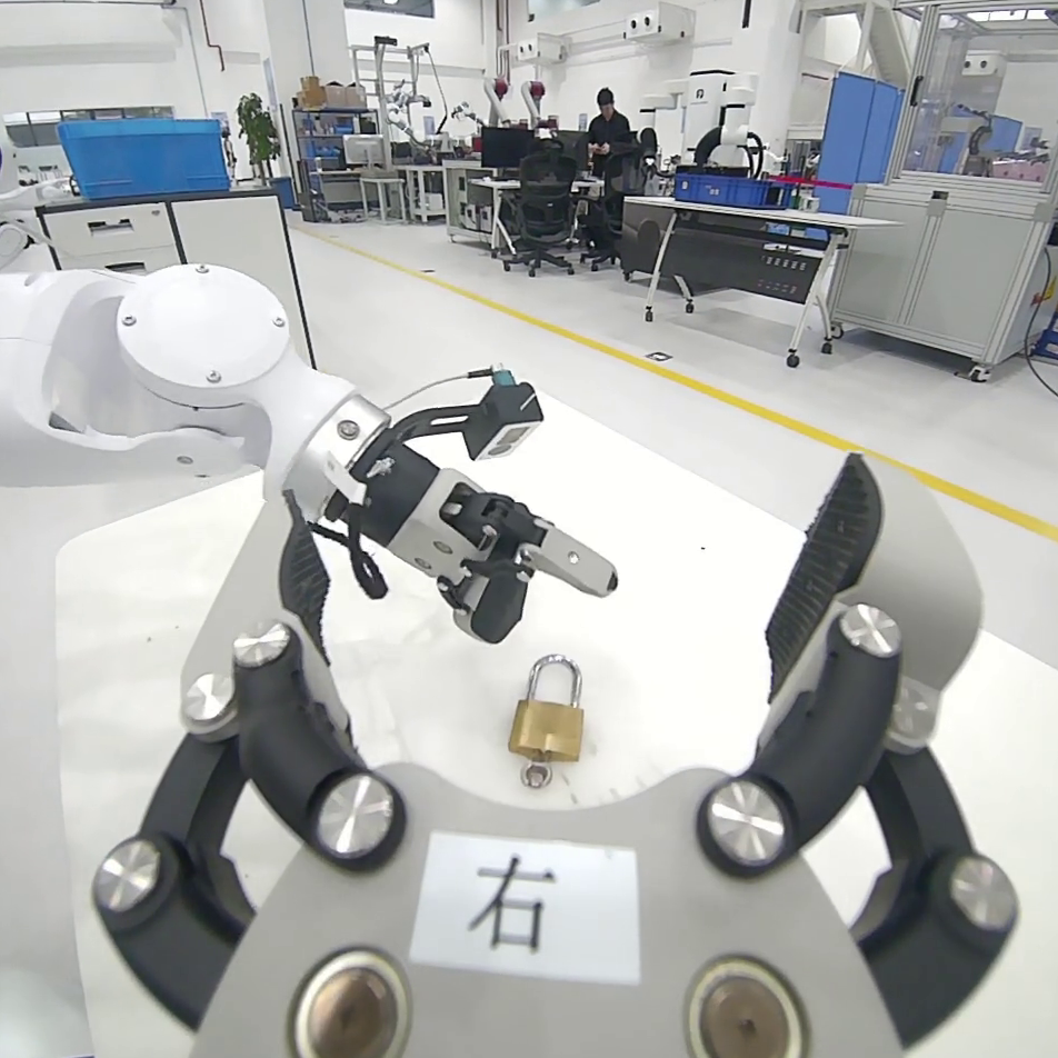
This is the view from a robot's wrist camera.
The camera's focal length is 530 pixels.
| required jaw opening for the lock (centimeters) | 4.4 |
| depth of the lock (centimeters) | 33.7 |
